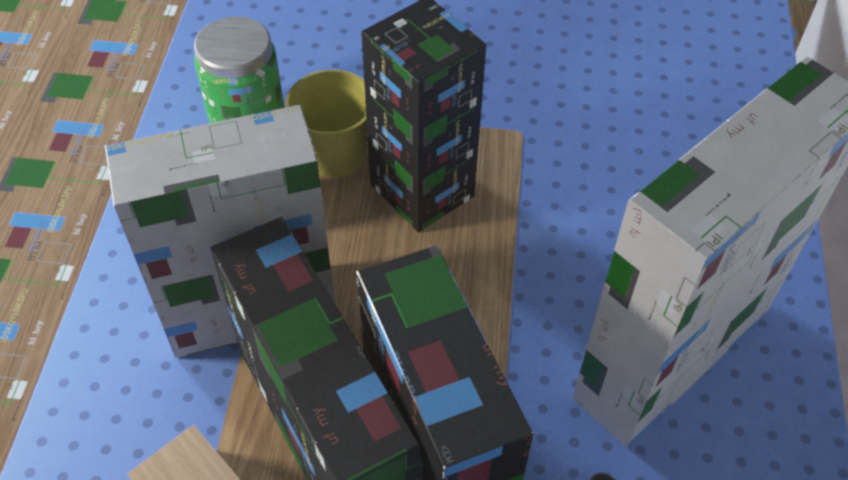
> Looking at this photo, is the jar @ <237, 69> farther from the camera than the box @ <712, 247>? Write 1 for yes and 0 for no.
1
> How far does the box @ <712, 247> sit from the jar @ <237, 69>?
48.8 centimeters
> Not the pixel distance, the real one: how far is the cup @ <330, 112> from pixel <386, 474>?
45.7 centimeters
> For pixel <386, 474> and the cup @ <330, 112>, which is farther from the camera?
the cup @ <330, 112>
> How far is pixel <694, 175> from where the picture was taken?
64.0 centimeters
